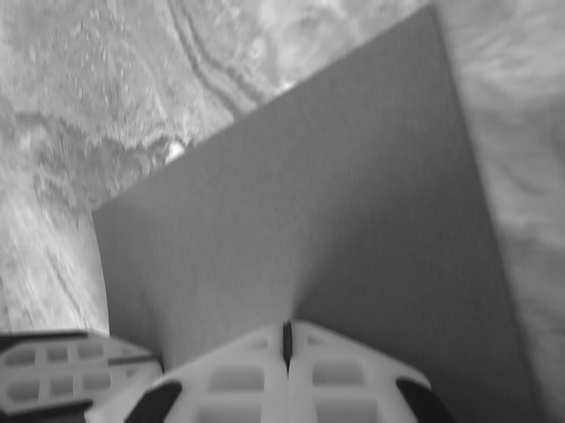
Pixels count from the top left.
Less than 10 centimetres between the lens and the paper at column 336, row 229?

yep

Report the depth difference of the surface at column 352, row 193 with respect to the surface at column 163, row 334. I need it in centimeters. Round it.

-8

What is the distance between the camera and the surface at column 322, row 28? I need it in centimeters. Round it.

7

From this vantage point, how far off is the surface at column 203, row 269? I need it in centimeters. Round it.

12

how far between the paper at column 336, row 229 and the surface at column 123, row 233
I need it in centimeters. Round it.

12

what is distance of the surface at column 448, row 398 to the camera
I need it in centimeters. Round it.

7

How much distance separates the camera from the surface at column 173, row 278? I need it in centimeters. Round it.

14

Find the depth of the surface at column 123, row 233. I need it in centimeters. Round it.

16

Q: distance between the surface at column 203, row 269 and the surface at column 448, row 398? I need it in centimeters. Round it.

8

